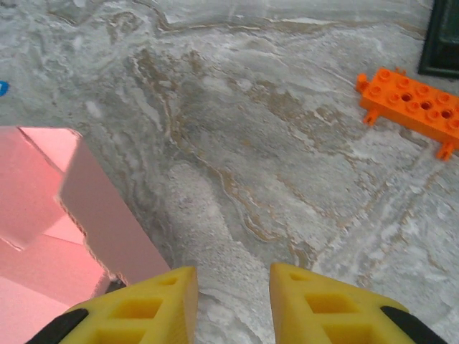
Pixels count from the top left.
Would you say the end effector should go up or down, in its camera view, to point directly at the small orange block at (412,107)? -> up
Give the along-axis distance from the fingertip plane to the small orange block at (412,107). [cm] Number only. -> 16
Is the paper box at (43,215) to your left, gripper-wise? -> Yes.
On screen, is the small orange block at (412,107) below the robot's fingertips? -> No.
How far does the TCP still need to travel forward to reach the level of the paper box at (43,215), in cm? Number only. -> 5
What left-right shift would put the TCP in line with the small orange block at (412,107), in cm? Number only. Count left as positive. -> -15
